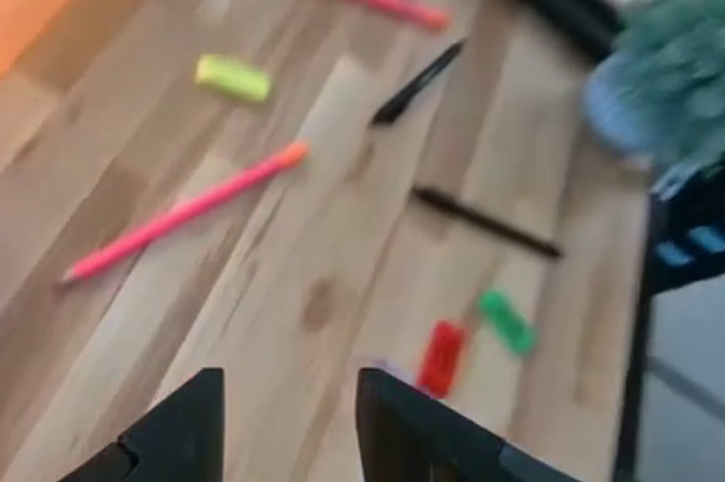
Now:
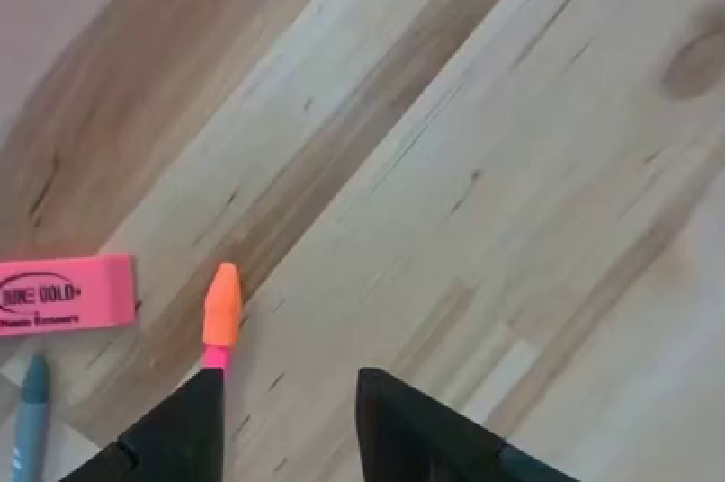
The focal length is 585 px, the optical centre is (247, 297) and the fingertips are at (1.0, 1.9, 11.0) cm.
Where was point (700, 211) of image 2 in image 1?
[345, 388]
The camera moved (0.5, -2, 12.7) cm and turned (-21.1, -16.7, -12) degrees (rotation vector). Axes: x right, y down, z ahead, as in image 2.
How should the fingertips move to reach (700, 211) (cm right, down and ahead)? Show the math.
In image 1: (345, 388)
Lens distortion: small
With the camera's turn undone = (345, 388) rotated by (21.1, 16.7, 12) degrees = (536, 208)
Shift in x = 536 - 700 = -164 px
Pixels from centre = 536 - 247 = 289 px
Depth = (focal length · move right - pixels from centre · move ahead) / shift = (585 · 0.5 - 289 · 12.7) / (-164) = (292.5 - 3670.3) / (-164) = -3377.8 / (-164) = 20.6 cm
Right of the camera ≈ 16.2 cm
Down from the camera ≈ -3.1 cm
From the fingertips = (right, down, depth) - fingertips = (16.2, -3.1, 20.6) - (1.0, 1.9, 11.0) = (15.2, -5.0, 9.6) cm
Between the fingers? no
